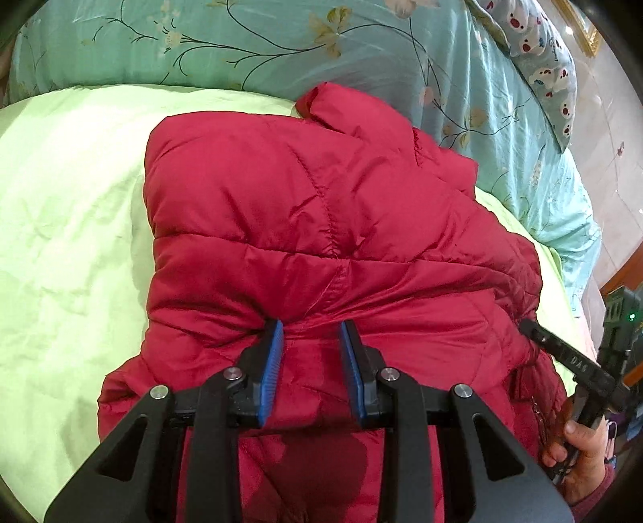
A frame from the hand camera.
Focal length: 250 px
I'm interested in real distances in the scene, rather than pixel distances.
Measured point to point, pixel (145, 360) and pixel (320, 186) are 118 mm apart.
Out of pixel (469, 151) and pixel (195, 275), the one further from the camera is pixel (469, 151).
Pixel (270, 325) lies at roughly 109 mm from the camera.
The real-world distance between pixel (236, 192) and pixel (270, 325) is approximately 60 mm.
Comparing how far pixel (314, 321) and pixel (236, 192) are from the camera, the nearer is pixel (236, 192).
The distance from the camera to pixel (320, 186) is 118 mm.
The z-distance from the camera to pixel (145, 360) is 88 mm.
